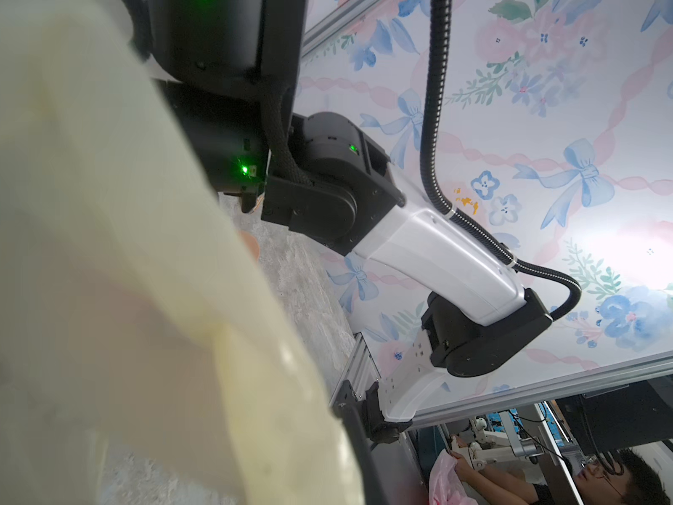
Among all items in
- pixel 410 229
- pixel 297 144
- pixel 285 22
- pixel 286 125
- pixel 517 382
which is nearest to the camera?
pixel 285 22

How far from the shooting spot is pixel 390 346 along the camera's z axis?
83.8 centimetres

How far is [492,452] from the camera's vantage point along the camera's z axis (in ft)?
3.457

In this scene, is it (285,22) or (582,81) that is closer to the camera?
(285,22)

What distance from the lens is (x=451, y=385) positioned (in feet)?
2.601

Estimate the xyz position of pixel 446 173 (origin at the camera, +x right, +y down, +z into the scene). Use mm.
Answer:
(281, -187, 716)

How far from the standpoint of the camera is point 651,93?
57.0cm

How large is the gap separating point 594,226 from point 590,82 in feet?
0.960

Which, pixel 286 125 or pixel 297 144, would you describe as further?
pixel 297 144

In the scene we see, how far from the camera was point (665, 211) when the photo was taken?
1.938 feet

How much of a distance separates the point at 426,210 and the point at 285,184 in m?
0.110

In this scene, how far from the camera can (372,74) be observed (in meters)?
0.734

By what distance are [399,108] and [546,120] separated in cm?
33.6

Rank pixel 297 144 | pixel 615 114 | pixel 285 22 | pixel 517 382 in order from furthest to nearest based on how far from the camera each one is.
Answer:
pixel 517 382, pixel 615 114, pixel 297 144, pixel 285 22

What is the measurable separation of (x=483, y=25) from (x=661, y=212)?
54.9cm

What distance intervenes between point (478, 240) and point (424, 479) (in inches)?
37.34

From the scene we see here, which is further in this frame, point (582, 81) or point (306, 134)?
point (582, 81)

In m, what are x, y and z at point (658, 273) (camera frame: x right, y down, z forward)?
(0.729, 0.043, 0.612)

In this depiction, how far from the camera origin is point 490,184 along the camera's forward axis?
0.687 meters

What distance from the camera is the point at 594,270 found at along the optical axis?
0.648 m

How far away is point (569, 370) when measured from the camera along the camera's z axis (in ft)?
2.294

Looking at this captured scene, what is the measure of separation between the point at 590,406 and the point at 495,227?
611 mm

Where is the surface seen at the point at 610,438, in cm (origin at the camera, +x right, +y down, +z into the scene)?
(82.4, 52.0, 80.6)
